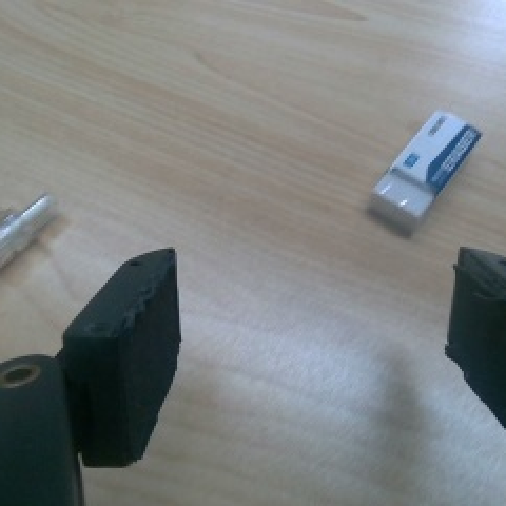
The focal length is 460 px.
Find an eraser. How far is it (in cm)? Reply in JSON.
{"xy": [412, 184], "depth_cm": 14.2}
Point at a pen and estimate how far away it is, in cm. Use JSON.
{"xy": [1, 237], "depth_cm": 13.7}
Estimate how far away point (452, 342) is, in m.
0.103
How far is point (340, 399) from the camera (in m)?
0.122
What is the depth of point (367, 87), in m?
0.178
